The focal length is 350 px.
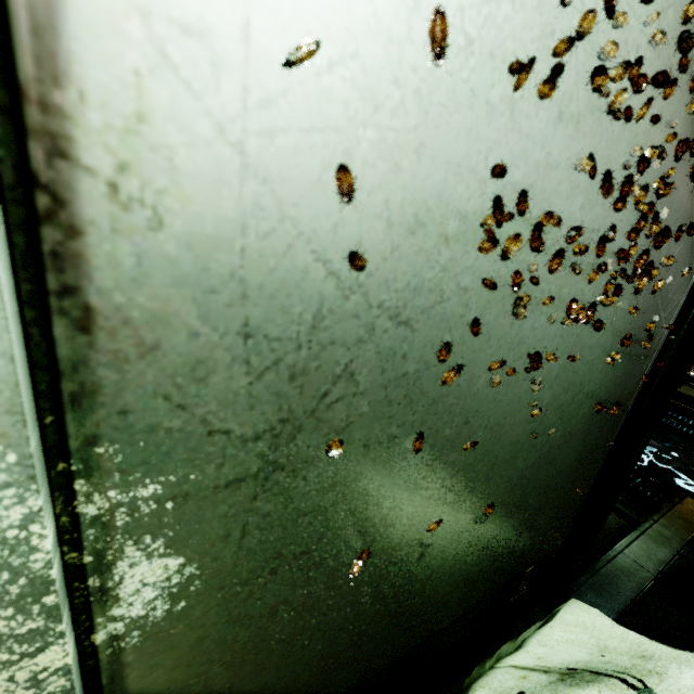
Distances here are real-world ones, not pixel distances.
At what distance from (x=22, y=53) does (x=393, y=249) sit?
37 centimetres

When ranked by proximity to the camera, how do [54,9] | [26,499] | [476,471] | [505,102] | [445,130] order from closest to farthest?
[54,9]
[26,499]
[445,130]
[505,102]
[476,471]

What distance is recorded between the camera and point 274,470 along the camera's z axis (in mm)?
497

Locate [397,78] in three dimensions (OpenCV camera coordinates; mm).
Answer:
(55, -292, 378)

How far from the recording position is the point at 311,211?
1.26 ft

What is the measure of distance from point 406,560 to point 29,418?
30.8 inches

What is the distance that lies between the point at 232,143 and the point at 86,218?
0.46 feet

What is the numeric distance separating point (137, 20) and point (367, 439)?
543 millimetres

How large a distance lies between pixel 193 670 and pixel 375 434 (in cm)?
49

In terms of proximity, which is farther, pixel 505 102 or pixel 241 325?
pixel 505 102

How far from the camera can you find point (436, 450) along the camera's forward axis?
70 cm

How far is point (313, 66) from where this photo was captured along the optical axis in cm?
33

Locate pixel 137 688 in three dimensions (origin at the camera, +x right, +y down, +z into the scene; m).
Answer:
(-0.31, 0.51, 0.52)

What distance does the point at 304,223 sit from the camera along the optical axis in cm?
38

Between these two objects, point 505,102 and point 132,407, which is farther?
point 505,102

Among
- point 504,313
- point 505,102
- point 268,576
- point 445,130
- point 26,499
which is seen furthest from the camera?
point 504,313

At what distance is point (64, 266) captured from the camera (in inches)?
11.5

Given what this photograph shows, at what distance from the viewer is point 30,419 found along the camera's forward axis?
0.31 m

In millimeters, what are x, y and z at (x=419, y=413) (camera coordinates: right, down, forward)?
(129, 120, 623)

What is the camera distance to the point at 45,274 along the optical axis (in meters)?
0.29

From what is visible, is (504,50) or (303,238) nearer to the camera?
(303,238)

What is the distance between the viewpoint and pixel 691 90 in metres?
0.49

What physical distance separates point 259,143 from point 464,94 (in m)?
0.27
